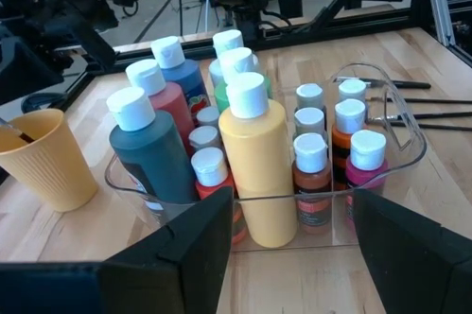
Prompt: Which way in the image would the bottles at column 248, row 153 need to slide to cover the cup, right or left?
Response: left

Prompt: Does the bottles at column 248, row 153 fail to be farther from the lens than the thin dark paintbrush?
Response: yes

Prompt: With only the camera's flash lighting them and equally reflective surfaces, which should I tell someone will look dimmer, the thin dark paintbrush or the bottles at column 248, row 153?
Response: the thin dark paintbrush

Prompt: Going by the picture, should the cup be shifted right or left to make it more off-centre?
Response: left

Prompt: A crop window is centered on the thin dark paintbrush. To re-center it on the bottles at column 248, row 153, which way should it slide, left or right?
Response: right

Prompt: Would tapping the thin dark paintbrush from the left move it closer to the middle of the image?
Response: yes

